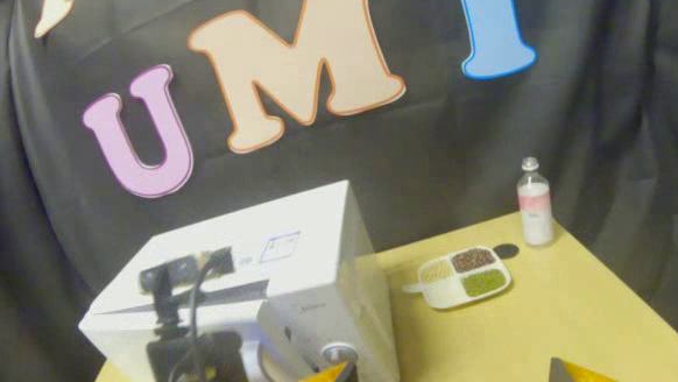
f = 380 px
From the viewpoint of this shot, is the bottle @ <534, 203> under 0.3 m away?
no
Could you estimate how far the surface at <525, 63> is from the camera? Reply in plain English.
The range from the camera to the surface at <525, 63> is 0.620 m.
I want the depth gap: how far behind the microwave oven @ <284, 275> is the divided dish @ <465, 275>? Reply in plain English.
Relative to the microwave oven @ <284, 275>, the divided dish @ <465, 275> is further back by 0.235 m.
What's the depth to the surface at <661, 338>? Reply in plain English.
The estimated depth of the surface at <661, 338> from the camera is 0.304 m.
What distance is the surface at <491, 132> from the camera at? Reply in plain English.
The distance from the camera to the surface at <491, 132> is 0.681 m.
